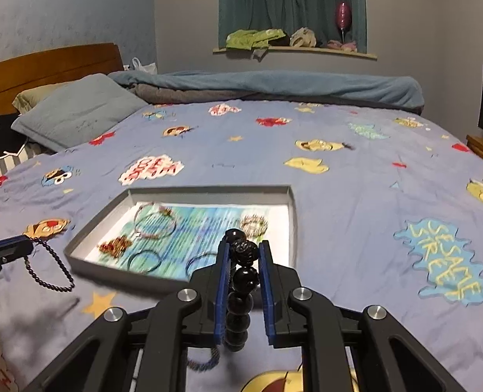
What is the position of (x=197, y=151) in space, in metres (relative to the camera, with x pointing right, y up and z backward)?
(-0.116, 0.118, -0.631)

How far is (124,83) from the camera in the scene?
1.288 m

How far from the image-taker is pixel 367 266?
0.822 ft

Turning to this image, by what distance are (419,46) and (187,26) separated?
2.392m

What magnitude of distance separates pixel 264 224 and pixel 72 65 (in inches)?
64.77

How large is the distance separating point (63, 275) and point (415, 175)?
67.2cm

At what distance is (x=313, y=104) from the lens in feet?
3.579

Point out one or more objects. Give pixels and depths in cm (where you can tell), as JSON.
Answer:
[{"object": "black bead bracelet", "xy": [243, 279]}, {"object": "rolled blanket", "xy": [284, 86], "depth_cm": 113.6}, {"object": "wooden headboard", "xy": [22, 72]}, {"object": "shallow grey tray", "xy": [206, 191], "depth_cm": 38.8}, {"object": "blue cartoon-print bedspread", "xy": [362, 189], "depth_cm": 39.9}]

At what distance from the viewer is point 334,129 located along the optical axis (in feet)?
2.378

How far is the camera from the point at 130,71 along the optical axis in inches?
51.84

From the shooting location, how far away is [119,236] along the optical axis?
34.0 centimetres

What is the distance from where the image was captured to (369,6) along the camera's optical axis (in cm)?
150.6

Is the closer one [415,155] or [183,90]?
[415,155]

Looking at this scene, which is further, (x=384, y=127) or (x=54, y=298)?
(x=384, y=127)

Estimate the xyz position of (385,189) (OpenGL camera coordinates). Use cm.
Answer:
(27.0, 1.1, -39.3)

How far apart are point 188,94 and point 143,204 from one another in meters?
0.989

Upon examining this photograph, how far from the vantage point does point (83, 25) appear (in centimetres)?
113.4

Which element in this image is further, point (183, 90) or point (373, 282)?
point (183, 90)
